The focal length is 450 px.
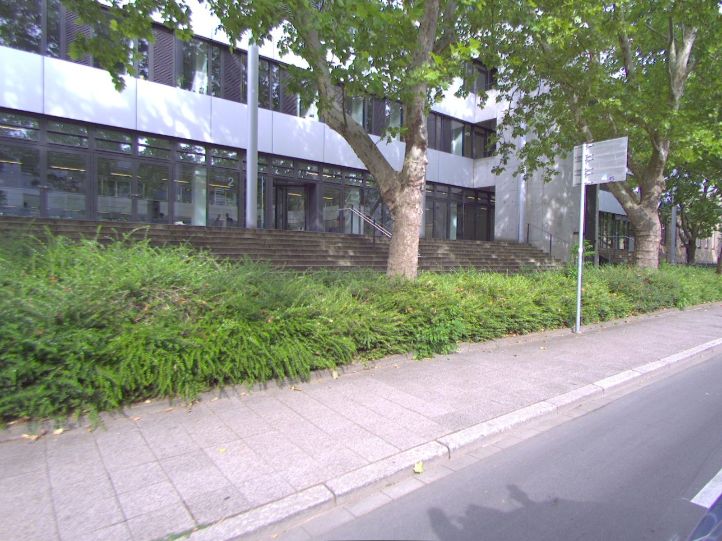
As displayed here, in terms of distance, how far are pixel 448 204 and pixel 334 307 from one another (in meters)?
20.9

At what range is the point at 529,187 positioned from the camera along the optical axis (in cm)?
2350

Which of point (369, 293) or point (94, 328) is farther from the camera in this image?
point (369, 293)

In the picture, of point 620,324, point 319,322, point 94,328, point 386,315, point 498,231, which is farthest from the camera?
point 498,231

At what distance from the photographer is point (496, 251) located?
64.4 ft

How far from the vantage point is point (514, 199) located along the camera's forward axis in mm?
24185

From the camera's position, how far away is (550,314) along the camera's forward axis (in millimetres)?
8178

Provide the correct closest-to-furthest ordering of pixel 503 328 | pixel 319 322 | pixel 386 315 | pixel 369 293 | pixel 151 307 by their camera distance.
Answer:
pixel 151 307 → pixel 319 322 → pixel 386 315 → pixel 369 293 → pixel 503 328

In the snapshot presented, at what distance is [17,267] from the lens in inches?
180

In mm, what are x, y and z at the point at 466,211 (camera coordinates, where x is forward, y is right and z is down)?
(29288, 6976, -3788)

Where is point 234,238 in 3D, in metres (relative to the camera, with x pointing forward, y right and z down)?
(12.87, -3.56, -0.88)

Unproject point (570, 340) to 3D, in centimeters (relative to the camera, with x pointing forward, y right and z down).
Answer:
(752, 358, 115)

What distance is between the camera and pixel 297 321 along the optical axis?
4841 millimetres

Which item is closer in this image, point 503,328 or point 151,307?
point 151,307

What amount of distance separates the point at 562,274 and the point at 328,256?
6.56 metres

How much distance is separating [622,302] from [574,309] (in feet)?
6.69

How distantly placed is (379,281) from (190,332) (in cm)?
324

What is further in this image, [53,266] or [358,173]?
[358,173]

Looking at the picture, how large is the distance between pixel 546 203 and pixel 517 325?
17.8m

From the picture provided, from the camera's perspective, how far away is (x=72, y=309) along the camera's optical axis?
373cm

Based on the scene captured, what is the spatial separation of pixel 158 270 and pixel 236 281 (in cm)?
77

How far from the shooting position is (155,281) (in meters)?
4.46

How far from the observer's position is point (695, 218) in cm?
4497
